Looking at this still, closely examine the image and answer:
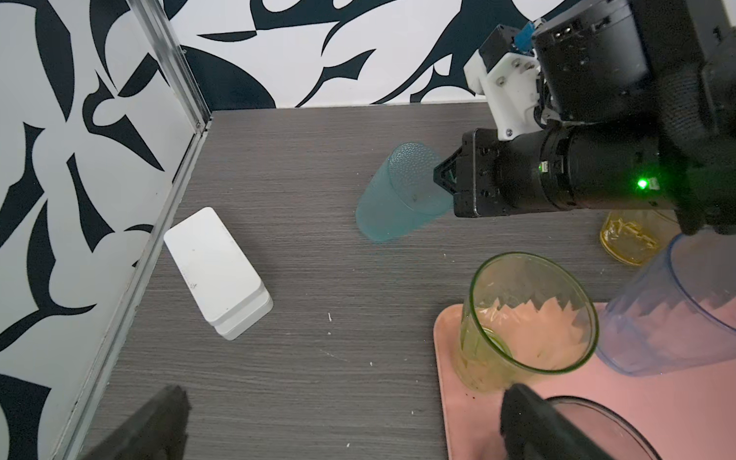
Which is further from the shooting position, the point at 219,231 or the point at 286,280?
the point at 286,280

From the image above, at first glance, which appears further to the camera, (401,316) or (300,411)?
(401,316)

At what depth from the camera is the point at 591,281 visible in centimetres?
41.1

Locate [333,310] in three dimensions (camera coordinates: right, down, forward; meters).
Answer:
(-0.042, 0.088, 0.391)

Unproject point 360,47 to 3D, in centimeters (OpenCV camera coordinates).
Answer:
(-1.4, -29.3, 55.3)

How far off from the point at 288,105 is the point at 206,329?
0.427 metres

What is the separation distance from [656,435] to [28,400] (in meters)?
0.626

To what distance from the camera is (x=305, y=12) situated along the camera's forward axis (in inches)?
19.99

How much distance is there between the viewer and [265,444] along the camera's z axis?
32.0 centimetres

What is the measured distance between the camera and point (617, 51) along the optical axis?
0.168 metres

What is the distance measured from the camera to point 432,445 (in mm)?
322

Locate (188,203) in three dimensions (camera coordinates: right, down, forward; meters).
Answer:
(-0.276, -0.039, 0.480)

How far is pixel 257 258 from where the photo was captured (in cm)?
42.9

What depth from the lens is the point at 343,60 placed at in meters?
0.569

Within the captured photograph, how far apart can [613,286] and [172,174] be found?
26.89 inches

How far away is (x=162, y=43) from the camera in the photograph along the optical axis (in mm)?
508

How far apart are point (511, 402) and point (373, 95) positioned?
0.598 meters

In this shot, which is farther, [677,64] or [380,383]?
[380,383]

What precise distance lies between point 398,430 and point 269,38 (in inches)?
22.22

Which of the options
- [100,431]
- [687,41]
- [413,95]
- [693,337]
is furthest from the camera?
[413,95]

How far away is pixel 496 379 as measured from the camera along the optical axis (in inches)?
10.45

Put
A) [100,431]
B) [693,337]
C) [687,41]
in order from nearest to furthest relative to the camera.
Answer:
1. [687,41]
2. [693,337]
3. [100,431]

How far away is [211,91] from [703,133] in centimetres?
67.1
